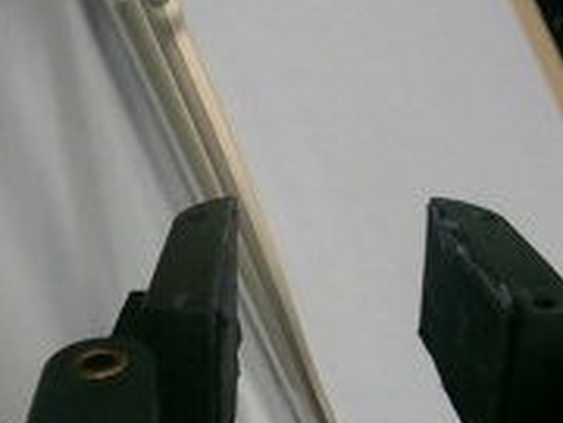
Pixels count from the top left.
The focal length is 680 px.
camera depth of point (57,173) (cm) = 21.5
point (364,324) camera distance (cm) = 26.9
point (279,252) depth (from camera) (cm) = 25.9
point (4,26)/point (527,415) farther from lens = point (4,26)
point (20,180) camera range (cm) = 20.6
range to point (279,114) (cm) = 29.5
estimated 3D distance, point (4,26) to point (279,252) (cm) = 12.5
